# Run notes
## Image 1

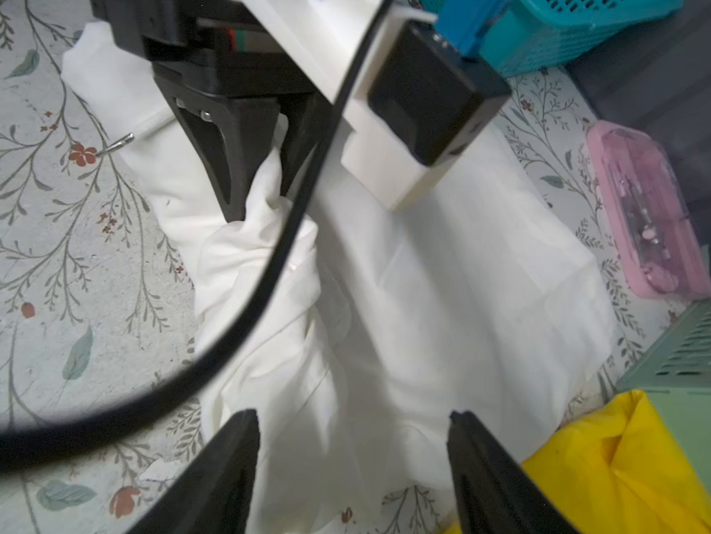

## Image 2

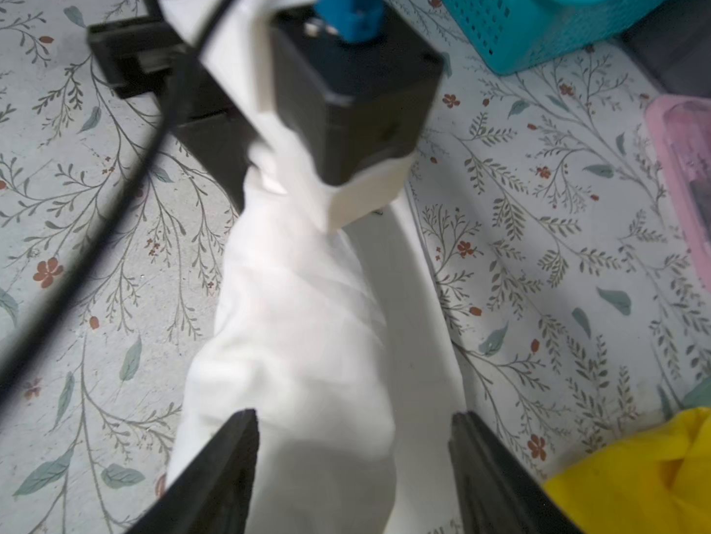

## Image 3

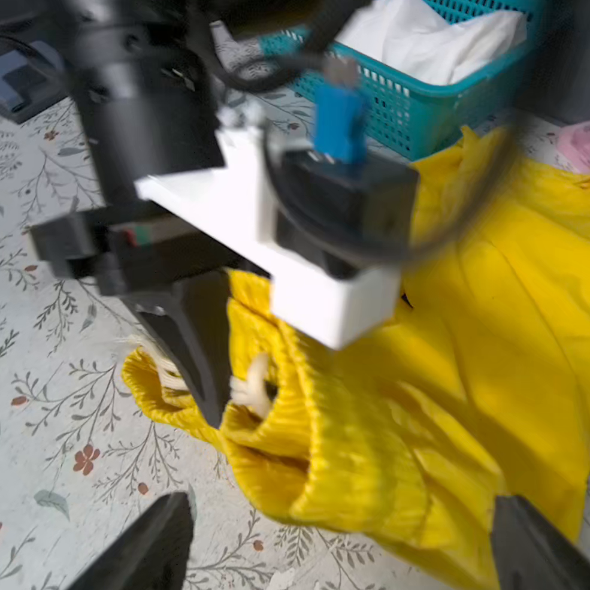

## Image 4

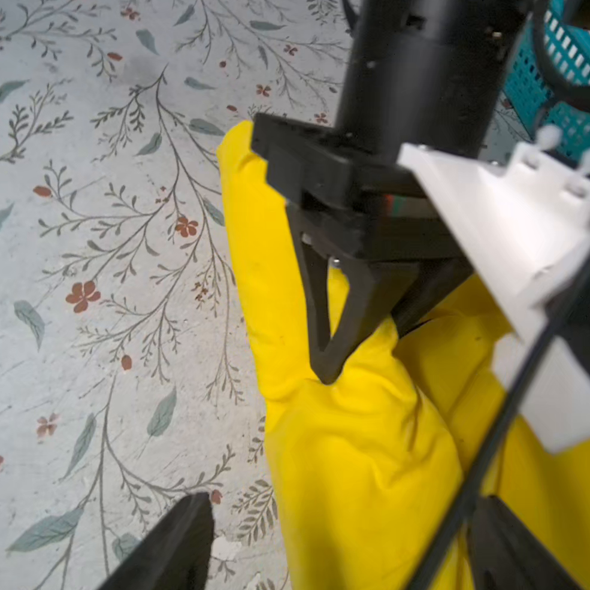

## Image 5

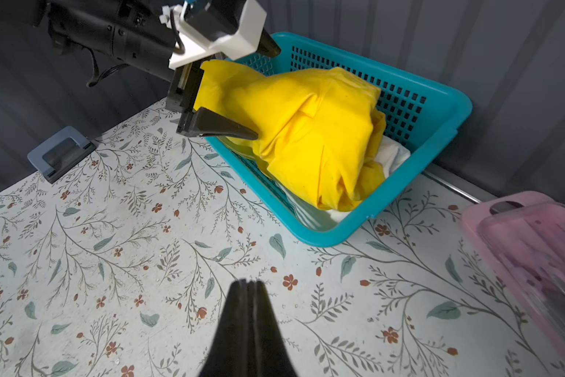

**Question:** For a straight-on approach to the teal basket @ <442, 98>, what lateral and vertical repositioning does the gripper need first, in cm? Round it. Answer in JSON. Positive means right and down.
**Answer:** {"right_cm": 23, "down_cm": -1}

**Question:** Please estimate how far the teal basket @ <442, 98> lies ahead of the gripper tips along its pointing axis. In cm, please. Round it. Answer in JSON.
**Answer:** {"answer_cm": 23}

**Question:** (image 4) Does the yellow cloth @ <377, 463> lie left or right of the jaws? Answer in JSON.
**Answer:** {"answer": "right"}

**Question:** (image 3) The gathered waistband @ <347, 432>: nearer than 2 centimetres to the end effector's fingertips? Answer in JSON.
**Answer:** {"answer": false}

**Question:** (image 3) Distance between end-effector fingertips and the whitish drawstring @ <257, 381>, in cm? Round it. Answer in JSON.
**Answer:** {"answer_cm": 7}

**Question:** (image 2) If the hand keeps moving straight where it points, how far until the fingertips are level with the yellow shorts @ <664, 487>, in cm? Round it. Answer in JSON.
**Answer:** {"answer_cm": 7}

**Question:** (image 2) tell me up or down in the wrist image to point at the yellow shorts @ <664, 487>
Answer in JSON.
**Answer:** {"answer": "down"}

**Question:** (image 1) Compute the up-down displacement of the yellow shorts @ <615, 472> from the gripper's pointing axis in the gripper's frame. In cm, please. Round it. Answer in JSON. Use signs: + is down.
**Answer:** {"down_cm": 17}

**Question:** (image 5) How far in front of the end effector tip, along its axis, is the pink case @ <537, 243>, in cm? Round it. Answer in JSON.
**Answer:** {"answer_cm": 13}

